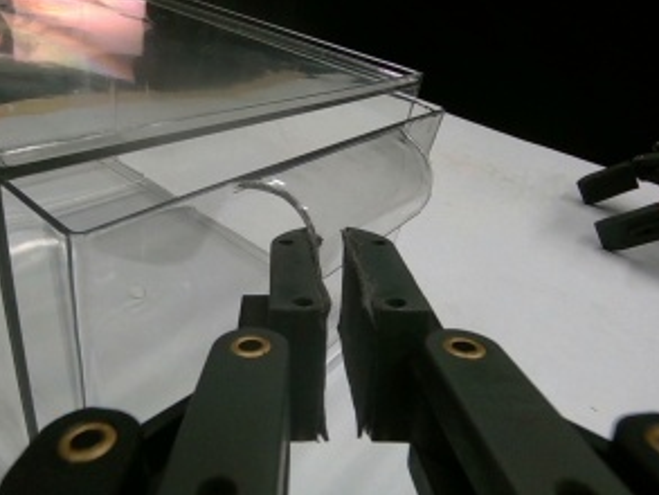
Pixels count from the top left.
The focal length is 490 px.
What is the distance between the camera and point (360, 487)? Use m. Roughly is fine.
That's 0.17 meters.
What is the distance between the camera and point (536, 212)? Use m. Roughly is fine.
That's 0.40 meters.
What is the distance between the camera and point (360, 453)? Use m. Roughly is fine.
That's 0.18 meters.
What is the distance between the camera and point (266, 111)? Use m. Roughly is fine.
That's 0.12 meters.
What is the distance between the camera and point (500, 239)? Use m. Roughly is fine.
That's 0.35 meters.
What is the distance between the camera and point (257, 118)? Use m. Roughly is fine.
That's 0.11 meters.
